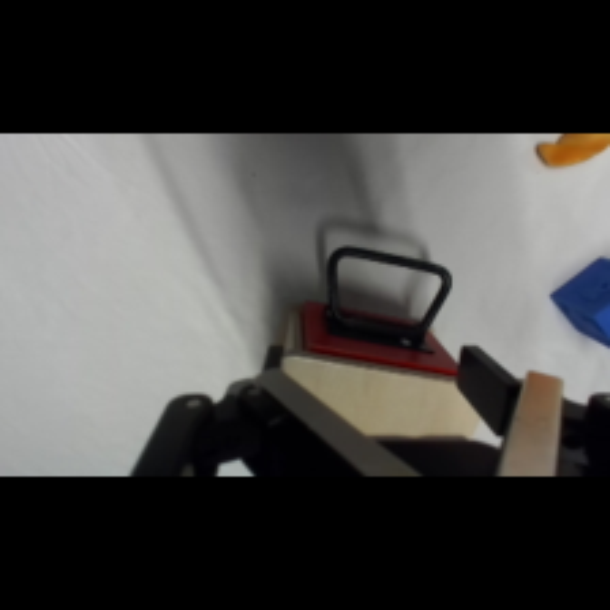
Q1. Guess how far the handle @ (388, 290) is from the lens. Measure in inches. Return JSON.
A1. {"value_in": 13}

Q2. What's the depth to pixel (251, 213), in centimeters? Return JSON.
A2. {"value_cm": 29}

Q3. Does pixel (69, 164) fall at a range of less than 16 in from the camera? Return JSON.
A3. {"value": true}

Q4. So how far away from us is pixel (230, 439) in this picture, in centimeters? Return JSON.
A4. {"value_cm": 10}

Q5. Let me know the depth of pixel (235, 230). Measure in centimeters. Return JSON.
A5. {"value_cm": 30}

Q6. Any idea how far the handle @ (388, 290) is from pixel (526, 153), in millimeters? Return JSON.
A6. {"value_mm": 163}

